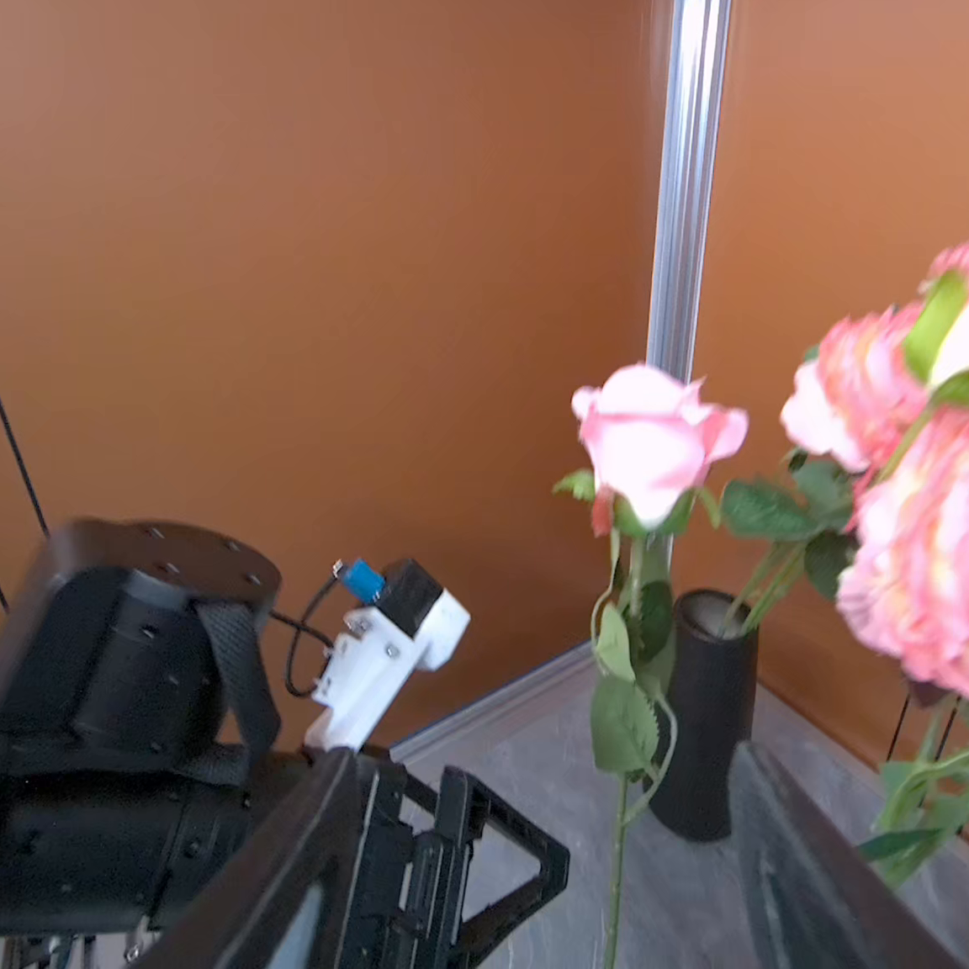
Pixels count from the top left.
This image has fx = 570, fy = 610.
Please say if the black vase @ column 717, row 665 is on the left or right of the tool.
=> right
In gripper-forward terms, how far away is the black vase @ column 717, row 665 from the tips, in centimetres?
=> about 28.3 centimeters
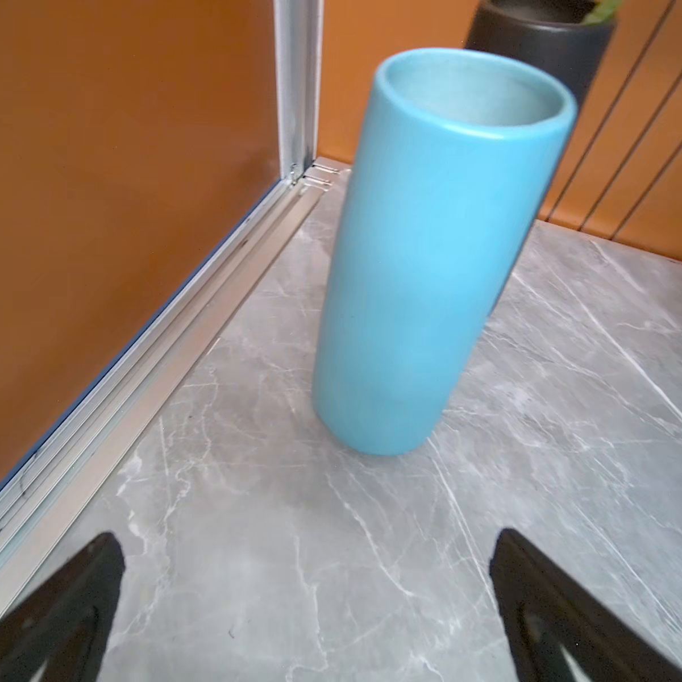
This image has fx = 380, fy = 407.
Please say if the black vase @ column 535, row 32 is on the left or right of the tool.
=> right
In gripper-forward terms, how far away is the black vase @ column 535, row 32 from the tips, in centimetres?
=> about 17.4 centimeters
